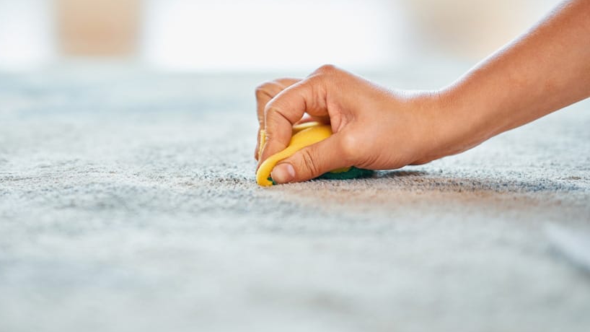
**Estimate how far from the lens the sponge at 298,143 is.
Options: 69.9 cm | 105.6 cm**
69.9 cm

